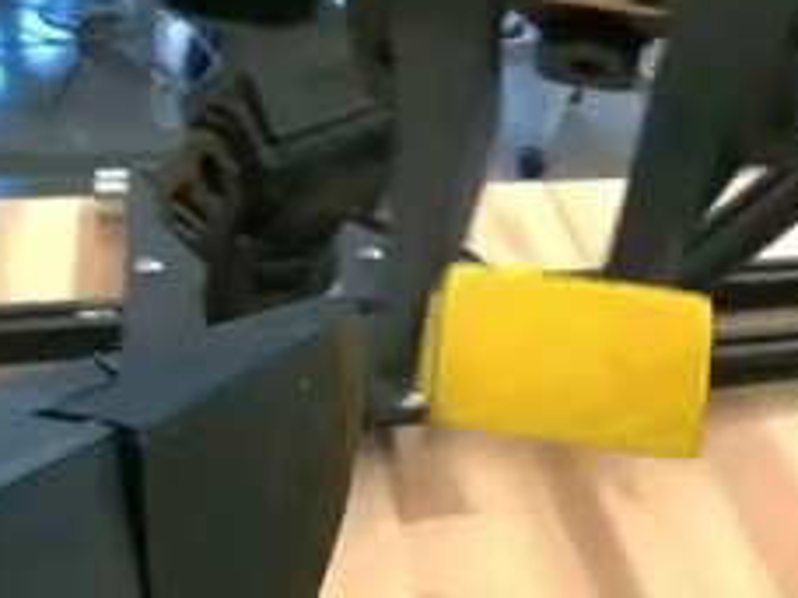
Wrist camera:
Q: Okay, and how long is the yellow block?
A: About 2.9 cm
Q: For this image, determine the depth of the yellow block.
A: About 11.3 cm
Q: How wide must the gripper open to fit around the yellow block?
A: About 1.6 cm
